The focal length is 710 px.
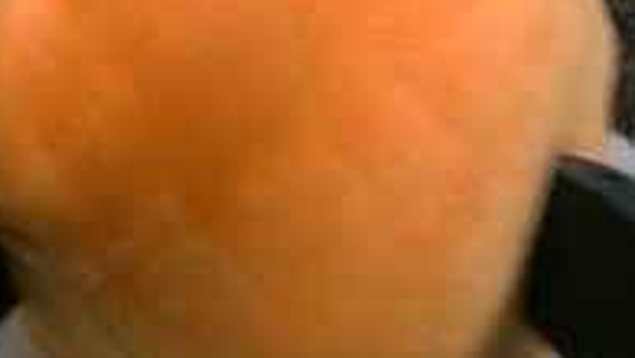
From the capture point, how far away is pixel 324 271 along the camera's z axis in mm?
72

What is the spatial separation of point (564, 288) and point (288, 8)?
0.147 ft

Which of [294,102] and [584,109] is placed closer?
[294,102]

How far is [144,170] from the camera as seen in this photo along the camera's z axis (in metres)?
0.07

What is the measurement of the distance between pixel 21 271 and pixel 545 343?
0.205ft

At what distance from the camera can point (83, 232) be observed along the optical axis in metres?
0.07

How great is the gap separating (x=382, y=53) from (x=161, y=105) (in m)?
0.02

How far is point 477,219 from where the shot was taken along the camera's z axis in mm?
77

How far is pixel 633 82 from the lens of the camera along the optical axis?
138 mm

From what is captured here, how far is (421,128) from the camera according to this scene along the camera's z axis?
2.87 inches

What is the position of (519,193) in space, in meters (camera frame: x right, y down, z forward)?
(0.021, 0.001, 0.081)

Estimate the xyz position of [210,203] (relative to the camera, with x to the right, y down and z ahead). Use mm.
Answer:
(-11, 2, 70)

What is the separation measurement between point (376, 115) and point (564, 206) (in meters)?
0.03

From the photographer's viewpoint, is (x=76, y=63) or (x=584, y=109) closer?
(x=76, y=63)

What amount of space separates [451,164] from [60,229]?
0.04 metres

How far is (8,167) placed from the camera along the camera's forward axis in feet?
0.22

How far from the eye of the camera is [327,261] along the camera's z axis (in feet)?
0.23

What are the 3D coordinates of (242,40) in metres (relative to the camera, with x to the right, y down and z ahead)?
(-0.007, -0.013, 0.068)

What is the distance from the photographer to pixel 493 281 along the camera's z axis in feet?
0.27
